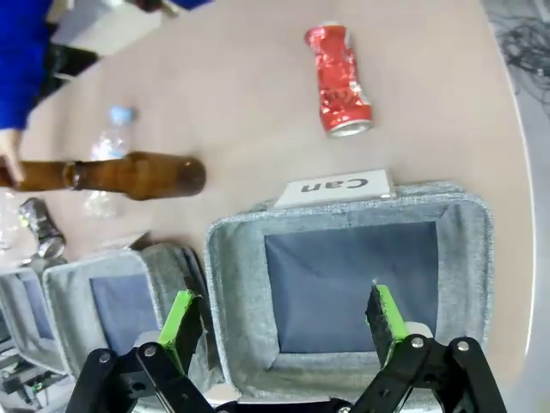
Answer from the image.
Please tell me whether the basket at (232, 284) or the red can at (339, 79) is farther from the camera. basket
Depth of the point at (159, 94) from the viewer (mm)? 413
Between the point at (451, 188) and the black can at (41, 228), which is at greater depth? black can at (41, 228)
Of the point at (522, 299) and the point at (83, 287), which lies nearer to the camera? point at (522, 299)
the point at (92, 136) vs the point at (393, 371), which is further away point at (92, 136)
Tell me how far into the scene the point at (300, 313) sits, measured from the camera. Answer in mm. 375
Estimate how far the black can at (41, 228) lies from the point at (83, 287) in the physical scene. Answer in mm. 149
